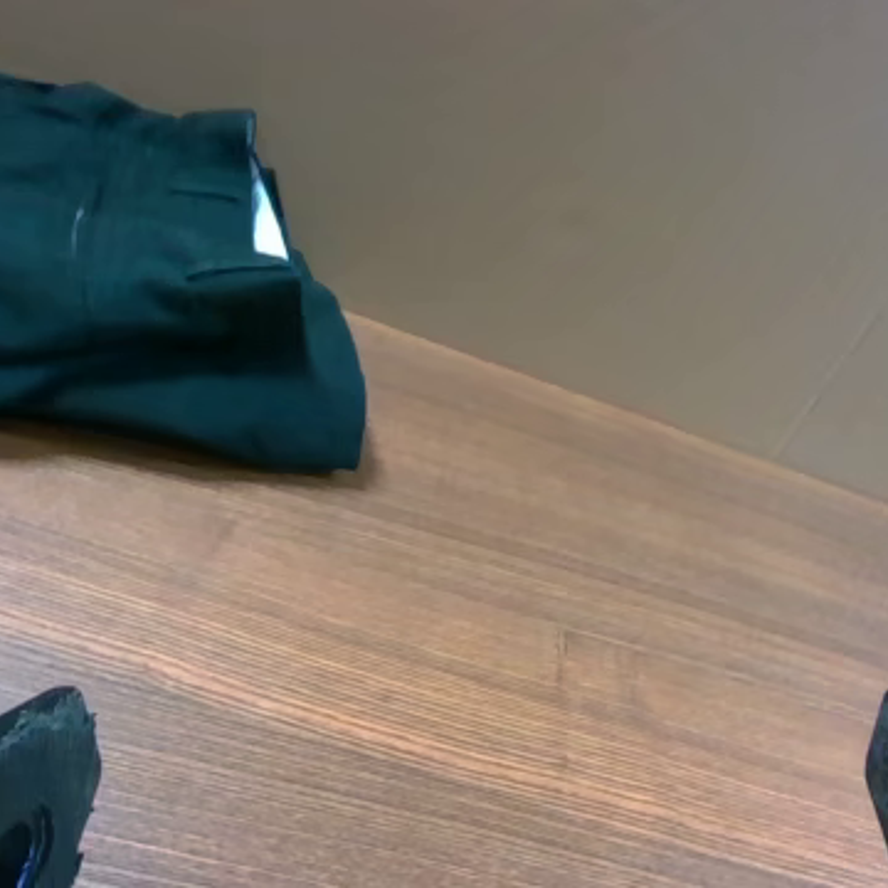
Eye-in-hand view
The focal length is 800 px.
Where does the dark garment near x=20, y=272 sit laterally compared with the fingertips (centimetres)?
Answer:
left: 20.8cm
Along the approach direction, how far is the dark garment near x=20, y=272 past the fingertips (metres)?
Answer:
0.279m
